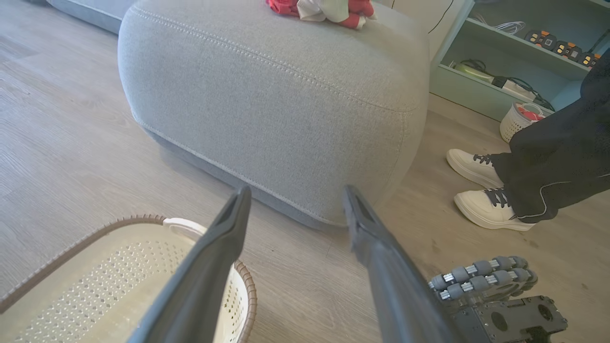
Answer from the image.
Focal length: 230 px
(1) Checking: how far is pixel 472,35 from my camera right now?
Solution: Approx. 128.0cm.
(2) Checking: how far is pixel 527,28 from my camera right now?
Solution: Approx. 112.4cm.
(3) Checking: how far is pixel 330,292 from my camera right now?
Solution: Approx. 44.5cm.
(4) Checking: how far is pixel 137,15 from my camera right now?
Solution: Approx. 37.3cm.
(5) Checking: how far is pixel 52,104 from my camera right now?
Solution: Approx. 63.3cm.
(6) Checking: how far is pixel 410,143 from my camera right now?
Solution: Approx. 33.6cm.
